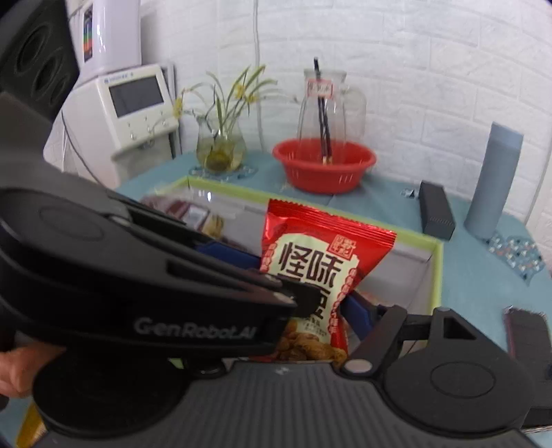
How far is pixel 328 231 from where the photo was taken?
0.143 meters

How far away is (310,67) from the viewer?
0.462 metres

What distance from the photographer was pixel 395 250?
0.204 meters

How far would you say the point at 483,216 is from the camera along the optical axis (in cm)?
31.9

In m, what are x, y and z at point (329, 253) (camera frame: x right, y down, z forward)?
(0.024, 0.013, 0.135)

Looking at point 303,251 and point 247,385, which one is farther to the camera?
point 303,251

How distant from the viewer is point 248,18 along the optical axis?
44.4 centimetres

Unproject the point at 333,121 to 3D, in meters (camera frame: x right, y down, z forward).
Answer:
(0.088, -0.196, 0.431)

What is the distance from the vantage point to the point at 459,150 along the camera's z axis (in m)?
0.406

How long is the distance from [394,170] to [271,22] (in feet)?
1.409

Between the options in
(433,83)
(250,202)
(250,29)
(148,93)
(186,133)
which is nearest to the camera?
(250,202)

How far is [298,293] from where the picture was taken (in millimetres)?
129

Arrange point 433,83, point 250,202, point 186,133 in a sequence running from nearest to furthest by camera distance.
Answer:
point 250,202 → point 433,83 → point 186,133

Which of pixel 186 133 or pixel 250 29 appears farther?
pixel 186 133

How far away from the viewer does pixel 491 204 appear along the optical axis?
303 mm

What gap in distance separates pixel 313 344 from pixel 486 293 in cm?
26.2

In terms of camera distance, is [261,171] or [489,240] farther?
[261,171]

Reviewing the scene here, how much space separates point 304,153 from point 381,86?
0.209m

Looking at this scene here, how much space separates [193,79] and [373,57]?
48.0 cm

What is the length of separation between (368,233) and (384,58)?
438 mm

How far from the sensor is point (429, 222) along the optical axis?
0.332m

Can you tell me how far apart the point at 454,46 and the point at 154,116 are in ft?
2.438

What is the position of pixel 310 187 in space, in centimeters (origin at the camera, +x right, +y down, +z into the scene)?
(4.4, -7.2, 43.1)
